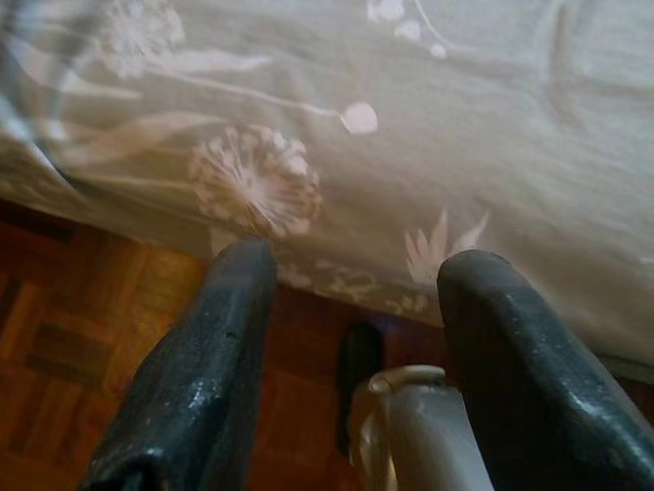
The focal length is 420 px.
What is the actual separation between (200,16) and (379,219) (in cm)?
16.4

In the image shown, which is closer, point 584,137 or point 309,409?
point 584,137

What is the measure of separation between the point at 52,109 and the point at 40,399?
0.612 meters

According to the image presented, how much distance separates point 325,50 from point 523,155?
13.3cm

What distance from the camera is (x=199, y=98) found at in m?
0.244

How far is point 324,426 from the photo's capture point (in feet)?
2.190

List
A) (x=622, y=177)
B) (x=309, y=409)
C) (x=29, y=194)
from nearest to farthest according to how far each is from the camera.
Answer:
(x=622, y=177) < (x=29, y=194) < (x=309, y=409)

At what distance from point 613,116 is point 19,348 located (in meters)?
0.846

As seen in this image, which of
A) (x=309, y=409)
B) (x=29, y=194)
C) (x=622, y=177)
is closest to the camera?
(x=622, y=177)

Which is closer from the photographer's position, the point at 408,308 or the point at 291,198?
the point at 291,198

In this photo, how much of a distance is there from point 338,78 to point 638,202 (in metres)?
0.189

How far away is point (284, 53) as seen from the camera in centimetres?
24.4

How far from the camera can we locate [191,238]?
0.334 m

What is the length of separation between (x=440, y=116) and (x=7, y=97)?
0.865ft

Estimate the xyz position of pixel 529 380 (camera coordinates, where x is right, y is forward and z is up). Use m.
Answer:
(0.031, 0.062, -0.020)

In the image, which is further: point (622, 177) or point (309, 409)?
point (309, 409)

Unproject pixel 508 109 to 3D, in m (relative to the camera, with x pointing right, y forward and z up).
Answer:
(0.107, 0.240, 0.081)

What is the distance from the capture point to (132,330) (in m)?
0.672

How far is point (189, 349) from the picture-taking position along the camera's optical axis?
0.060 m

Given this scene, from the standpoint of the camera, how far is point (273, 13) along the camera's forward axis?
0.807 feet

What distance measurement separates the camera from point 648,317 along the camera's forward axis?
9.80 inches

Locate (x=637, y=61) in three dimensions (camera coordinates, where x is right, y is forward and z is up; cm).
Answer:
(18.6, 24.3, 11.1)

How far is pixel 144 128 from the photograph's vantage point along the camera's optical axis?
25.0 cm
